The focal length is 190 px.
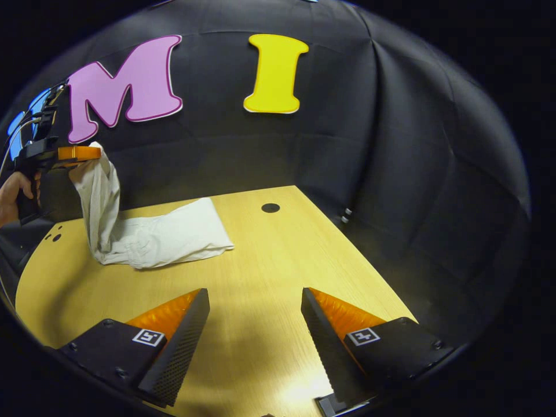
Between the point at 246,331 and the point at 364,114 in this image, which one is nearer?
the point at 246,331

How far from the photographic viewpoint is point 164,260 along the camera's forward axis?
0.307m

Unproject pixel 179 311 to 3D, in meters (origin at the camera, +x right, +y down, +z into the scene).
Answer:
(-0.063, 0.079, 0.093)

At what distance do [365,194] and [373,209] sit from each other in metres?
0.068

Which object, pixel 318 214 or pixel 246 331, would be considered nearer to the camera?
pixel 246 331

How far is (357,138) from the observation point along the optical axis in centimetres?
54.2

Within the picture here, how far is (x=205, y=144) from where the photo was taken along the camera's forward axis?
46.0 centimetres

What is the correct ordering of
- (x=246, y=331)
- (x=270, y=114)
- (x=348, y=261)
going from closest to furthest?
(x=246, y=331)
(x=348, y=261)
(x=270, y=114)

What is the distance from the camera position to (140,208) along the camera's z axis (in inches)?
19.77

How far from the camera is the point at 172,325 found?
75mm

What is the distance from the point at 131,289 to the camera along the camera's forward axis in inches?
9.73

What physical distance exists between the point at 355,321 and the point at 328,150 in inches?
23.57

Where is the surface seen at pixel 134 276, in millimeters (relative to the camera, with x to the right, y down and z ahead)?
(-298, 164, 279)

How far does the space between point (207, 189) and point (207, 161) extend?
115mm

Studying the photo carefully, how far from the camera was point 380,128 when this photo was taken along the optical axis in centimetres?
48.2

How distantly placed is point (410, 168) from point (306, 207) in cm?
35.4

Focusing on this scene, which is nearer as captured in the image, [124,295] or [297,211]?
[124,295]

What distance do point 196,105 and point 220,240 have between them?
1.273 feet

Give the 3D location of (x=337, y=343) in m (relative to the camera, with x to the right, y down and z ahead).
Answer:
(0.034, 0.077, 0.068)

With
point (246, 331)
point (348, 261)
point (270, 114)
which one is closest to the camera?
point (246, 331)

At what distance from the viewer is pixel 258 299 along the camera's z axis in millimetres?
276

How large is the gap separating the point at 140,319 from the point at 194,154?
49.7cm

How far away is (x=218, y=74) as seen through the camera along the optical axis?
12.95 inches
